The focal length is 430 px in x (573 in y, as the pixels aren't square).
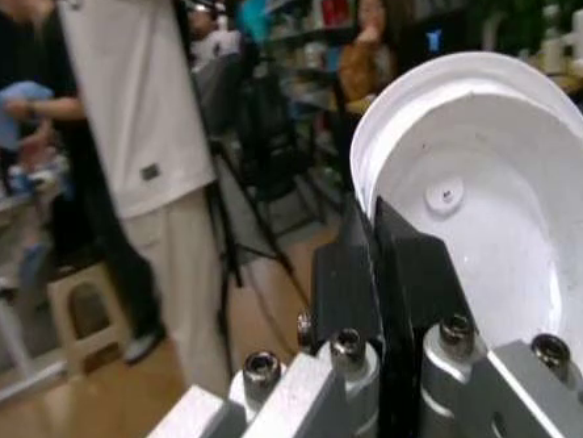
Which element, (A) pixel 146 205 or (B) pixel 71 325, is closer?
(A) pixel 146 205

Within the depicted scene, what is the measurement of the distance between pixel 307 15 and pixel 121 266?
2.055m

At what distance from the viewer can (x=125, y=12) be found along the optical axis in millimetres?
1131

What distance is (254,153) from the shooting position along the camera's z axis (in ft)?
11.994

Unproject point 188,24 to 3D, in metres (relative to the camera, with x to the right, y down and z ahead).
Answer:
(-0.294, -0.421, 1.257)

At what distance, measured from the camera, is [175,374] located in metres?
2.021

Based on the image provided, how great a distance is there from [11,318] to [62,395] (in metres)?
0.439

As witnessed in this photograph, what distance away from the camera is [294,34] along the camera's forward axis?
370.2 cm

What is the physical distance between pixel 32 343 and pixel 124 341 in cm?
77.9

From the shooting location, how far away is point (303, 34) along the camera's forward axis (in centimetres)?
347.5

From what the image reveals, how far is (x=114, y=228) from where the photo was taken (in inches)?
83.54

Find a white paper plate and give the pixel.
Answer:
(506,209)

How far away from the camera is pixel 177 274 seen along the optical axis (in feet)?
4.359

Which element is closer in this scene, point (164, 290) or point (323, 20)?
point (164, 290)

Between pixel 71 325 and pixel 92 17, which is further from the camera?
pixel 71 325

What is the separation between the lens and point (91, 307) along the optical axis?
2429 mm

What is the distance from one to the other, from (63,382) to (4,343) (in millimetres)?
468

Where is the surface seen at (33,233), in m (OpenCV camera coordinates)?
(-1.925, 0.081, 3.332)
